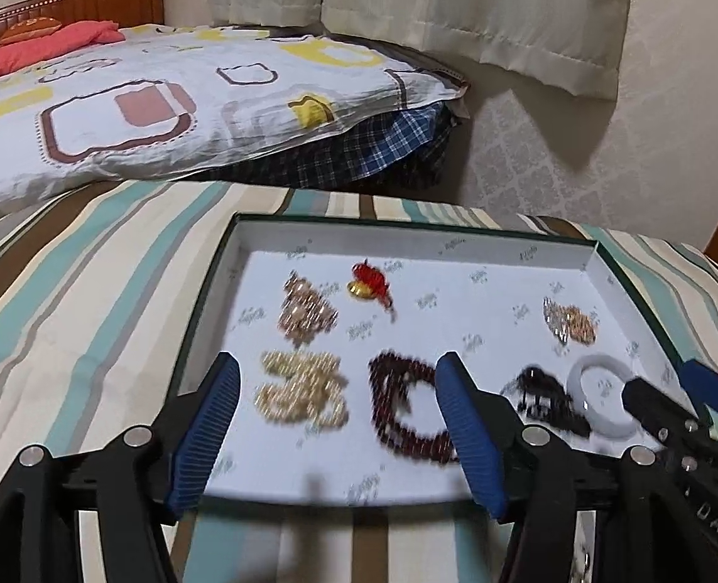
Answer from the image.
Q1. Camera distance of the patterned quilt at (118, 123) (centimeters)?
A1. Approx. 46.2cm

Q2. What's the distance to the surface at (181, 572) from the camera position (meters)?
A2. Approx. 0.128m

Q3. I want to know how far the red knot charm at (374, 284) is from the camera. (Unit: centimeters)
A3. Approx. 27.8cm

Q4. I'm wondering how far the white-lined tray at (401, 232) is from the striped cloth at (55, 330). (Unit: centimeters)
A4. Approx. 27.4cm

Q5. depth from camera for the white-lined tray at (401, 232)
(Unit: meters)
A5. Approx. 0.302m

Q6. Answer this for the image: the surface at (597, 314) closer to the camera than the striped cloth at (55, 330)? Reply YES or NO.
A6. NO

